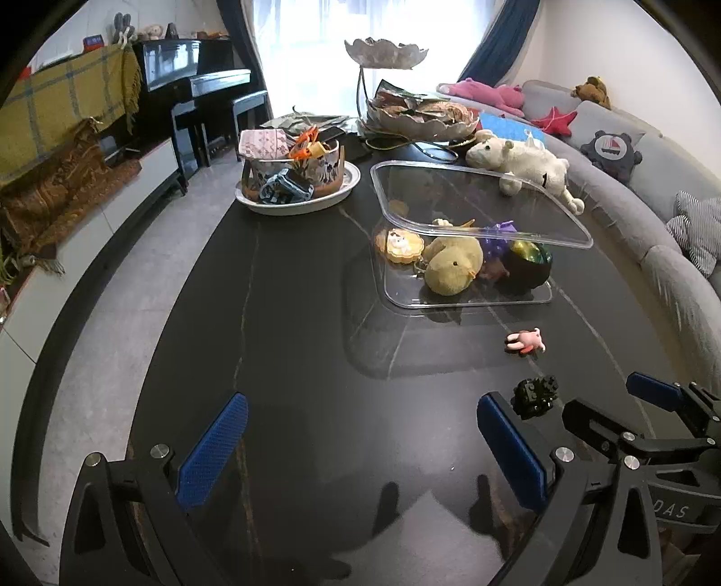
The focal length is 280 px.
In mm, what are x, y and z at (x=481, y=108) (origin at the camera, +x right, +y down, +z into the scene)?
(877, -1499, 1487)

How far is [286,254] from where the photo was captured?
0.32 m

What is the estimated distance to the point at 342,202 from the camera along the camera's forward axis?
0.41 meters

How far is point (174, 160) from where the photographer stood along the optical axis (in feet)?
3.81

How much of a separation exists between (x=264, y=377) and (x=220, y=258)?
188mm

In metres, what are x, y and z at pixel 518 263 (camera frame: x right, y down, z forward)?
(0.171, -0.054, 0.265)

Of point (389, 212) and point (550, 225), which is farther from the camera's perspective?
point (550, 225)

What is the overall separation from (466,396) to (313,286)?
0.18 meters

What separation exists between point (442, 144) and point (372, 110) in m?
0.24

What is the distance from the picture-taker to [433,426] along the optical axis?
19.7cm

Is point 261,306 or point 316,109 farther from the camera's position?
point 316,109

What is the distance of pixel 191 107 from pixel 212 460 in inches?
90.43

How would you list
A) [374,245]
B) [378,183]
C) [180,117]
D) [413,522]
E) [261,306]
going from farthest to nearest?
[180,117] → [374,245] → [261,306] → [378,183] → [413,522]

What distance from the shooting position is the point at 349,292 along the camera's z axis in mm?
283

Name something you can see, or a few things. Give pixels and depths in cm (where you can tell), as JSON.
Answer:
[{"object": "grey sofa", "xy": [666, 180]}, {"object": "black piano", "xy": [193, 85]}, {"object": "red star cushion", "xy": [556, 121], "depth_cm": 127.0}]

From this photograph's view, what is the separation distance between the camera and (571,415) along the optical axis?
11.2 cm

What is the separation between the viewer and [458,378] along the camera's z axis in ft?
0.73

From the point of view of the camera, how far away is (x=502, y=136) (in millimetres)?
560
